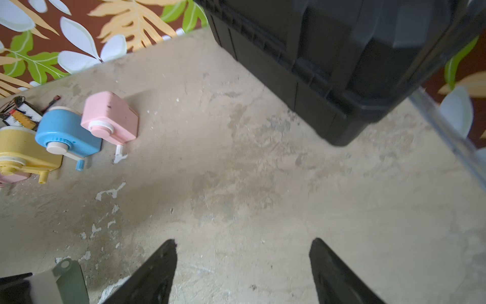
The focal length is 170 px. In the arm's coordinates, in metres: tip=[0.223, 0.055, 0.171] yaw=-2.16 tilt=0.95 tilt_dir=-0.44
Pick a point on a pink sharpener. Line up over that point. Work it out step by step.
Pink sharpener: pixel (110, 119)
Going straight down, the gripper lands at: (265, 246)
Gap right in the image ≈ -0.256 m
Gap up in the image ≈ 0.183 m
Image right, in the arm's axes = (cos(yaw), sin(yaw)) = (cos(-2.16), sin(-2.16)) = (-0.556, -0.831)
Image up, in the arm's axes = (-sin(yaw), cos(yaw)) = (0.831, -0.556)
Move = gap right × image right + gap up × image up = -0.256 × (-0.556, -0.831) + 0.183 × (0.831, -0.556) = (0.294, 0.111) m
Target = tip + move = (0.223, 0.055) + (0.294, 0.111) = (0.517, 0.166) m
Distance to move = √(0.294² + 0.111²) = 0.314 m
Lined up already (within 0.02 m)? 0.314 ≥ 0.02, so no
